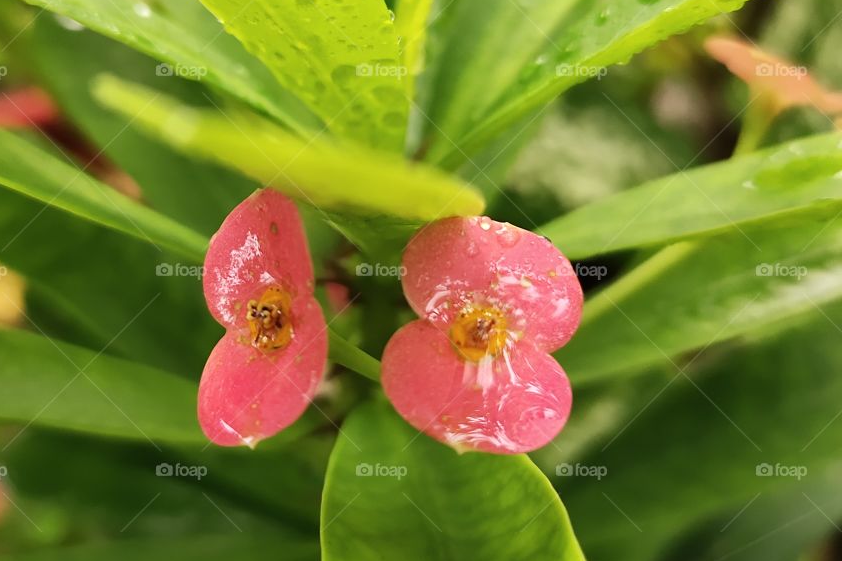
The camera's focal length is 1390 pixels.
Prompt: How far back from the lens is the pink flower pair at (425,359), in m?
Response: 0.115 meters

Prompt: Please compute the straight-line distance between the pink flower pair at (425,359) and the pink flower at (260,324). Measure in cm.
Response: 1.4 centimeters

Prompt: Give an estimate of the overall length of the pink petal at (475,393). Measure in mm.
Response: 15 millimeters

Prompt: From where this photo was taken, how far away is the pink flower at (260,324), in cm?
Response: 11.4 centimeters

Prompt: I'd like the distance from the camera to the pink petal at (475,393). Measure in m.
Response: 0.112 meters

